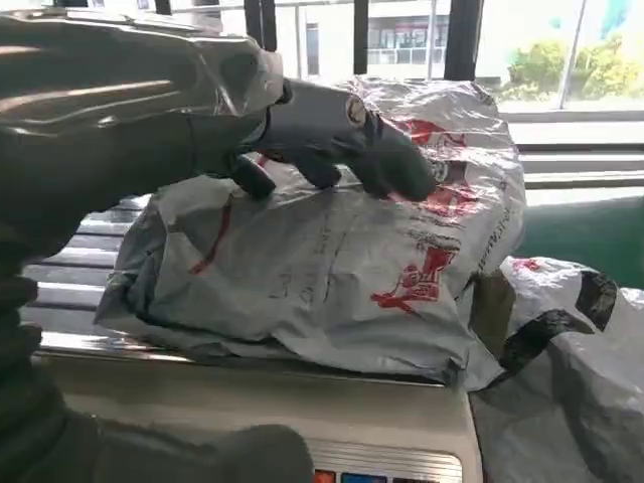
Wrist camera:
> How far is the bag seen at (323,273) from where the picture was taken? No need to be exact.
15 cm
